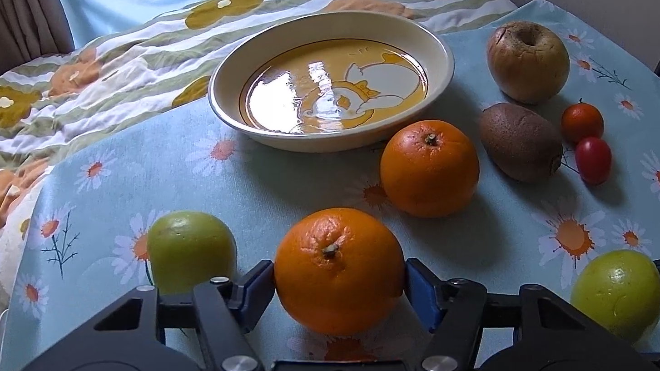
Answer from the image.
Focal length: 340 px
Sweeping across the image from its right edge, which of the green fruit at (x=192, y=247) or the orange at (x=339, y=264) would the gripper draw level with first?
the orange

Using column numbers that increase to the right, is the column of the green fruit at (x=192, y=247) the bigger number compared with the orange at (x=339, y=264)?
no

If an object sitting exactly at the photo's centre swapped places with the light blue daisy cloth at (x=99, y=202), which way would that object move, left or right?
left

